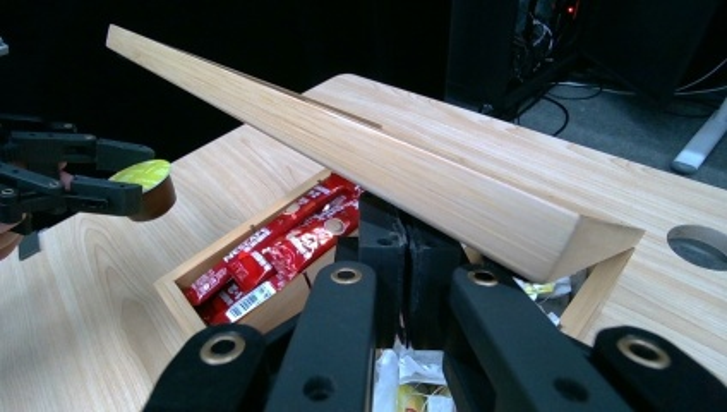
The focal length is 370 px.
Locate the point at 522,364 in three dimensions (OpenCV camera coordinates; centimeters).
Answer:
(2.2, 2.2, 5.1)

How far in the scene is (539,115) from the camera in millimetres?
1626

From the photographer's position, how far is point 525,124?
5.219ft

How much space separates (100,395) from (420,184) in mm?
336

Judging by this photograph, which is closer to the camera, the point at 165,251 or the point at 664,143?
the point at 165,251

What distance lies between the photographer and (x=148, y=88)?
33.18 inches

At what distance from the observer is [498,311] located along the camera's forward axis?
0.064 metres

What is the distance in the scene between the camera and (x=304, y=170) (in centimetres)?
46.5

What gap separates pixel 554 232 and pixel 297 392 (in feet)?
0.161

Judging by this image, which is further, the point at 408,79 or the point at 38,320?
the point at 408,79

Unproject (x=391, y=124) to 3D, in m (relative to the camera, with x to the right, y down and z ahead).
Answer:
(0.040, -0.113, 0.517)

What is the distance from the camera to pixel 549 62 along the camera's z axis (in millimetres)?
1694

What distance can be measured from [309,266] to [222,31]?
86.1 centimetres

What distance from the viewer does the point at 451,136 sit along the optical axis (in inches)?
18.74

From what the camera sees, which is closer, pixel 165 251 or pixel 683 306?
pixel 683 306

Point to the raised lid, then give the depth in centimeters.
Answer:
(360, 162), 9.2 centimeters

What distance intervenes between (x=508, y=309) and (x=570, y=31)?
80.79 inches

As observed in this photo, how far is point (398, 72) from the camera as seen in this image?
1.352 metres
